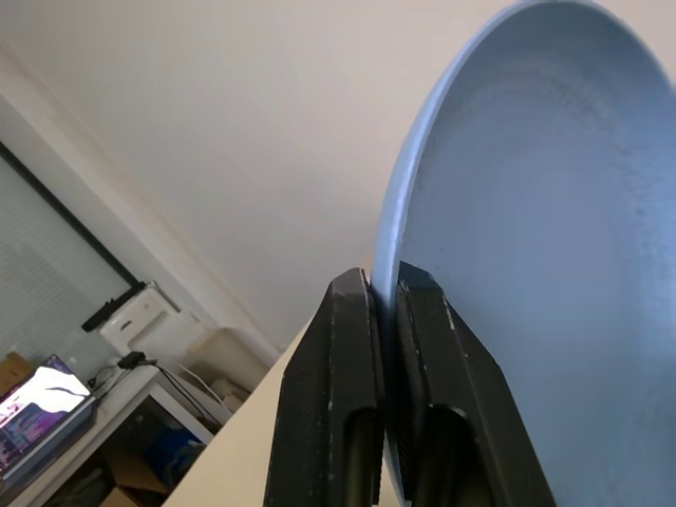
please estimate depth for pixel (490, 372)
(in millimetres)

~65 millimetres

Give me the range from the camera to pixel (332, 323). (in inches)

~2.8 inches

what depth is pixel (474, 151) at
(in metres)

~0.126 metres

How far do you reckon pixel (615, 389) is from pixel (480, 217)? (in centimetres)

~10.2 centimetres

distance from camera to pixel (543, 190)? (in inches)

~6.0 inches

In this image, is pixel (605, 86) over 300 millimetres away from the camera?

No

